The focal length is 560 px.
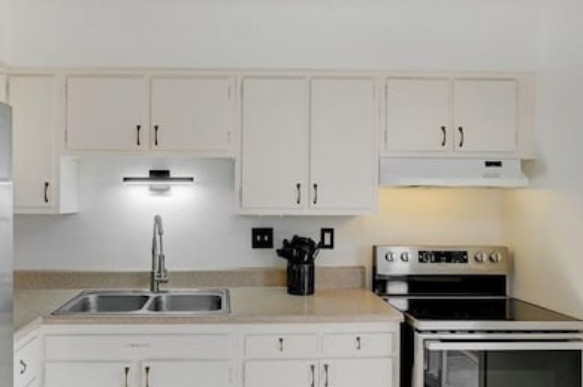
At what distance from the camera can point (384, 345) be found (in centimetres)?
262

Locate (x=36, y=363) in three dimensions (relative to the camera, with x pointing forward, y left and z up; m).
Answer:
(2.37, 1.13, -0.75)

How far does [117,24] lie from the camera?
111 inches

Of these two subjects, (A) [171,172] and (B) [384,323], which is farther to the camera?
(A) [171,172]

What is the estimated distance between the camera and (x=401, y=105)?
2936 millimetres

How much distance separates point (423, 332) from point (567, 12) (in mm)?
1659

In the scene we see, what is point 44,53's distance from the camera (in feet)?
9.05

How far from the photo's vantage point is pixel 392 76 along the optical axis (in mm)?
2931

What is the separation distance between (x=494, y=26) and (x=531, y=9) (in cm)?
19

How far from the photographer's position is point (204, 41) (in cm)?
285

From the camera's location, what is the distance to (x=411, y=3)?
2.91m

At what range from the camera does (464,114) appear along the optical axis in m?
2.97

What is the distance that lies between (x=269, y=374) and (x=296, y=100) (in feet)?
4.41

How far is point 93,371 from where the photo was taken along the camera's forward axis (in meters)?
2.44

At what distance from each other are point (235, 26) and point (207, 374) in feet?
5.63

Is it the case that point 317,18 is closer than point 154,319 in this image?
No

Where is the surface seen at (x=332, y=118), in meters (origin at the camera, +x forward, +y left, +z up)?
(2.90, -0.20, 0.38)

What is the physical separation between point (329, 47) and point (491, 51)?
0.83 m

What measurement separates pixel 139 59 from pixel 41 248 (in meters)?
1.19

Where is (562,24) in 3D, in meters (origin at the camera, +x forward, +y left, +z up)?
(2.84, -1.29, 0.80)
